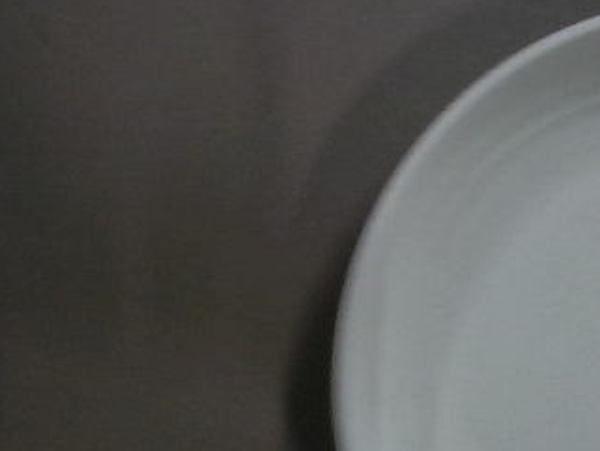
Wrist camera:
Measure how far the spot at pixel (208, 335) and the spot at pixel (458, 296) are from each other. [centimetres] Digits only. 6.4
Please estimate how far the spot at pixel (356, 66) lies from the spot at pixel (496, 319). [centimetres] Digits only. 7.4
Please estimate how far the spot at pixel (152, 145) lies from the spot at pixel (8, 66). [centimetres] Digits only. 4.2
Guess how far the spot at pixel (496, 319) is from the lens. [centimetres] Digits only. 22.1
